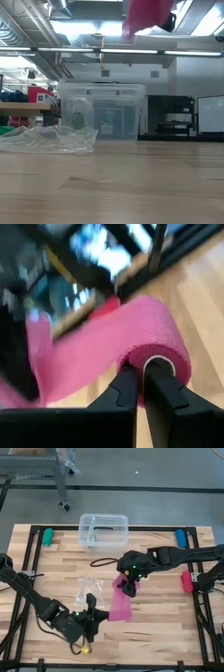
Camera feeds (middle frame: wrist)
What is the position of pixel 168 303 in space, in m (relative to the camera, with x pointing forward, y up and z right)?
(0.472, 0.076, 0.135)

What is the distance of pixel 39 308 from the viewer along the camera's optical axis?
2866mm

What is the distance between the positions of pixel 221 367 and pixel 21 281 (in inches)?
11.98

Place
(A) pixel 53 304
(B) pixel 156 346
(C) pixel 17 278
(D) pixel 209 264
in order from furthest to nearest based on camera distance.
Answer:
(A) pixel 53 304
(D) pixel 209 264
(C) pixel 17 278
(B) pixel 156 346

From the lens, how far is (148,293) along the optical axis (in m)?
0.549

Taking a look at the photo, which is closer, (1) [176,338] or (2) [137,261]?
(1) [176,338]

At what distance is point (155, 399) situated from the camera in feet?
0.251

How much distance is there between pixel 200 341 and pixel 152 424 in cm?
31.7

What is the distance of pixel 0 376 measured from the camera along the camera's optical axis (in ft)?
0.562

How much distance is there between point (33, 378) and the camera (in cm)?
18.6

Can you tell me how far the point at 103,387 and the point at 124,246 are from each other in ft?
2.299

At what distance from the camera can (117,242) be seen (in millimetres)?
914

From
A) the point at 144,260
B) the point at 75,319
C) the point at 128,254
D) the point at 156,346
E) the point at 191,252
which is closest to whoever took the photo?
the point at 156,346

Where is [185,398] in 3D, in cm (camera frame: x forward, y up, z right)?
(6.4, -2.0, 2.4)

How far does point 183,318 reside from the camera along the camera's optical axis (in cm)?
41.6

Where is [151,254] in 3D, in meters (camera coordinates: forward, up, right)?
(0.521, 0.212, 0.102)

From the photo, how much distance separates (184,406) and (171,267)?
535mm

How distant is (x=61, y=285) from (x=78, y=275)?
2.170m

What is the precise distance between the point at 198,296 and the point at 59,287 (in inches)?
92.31

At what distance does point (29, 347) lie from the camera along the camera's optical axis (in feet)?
0.608

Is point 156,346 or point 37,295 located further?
point 37,295

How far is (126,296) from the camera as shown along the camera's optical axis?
0.608 meters

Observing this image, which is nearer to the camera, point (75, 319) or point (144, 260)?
point (144, 260)
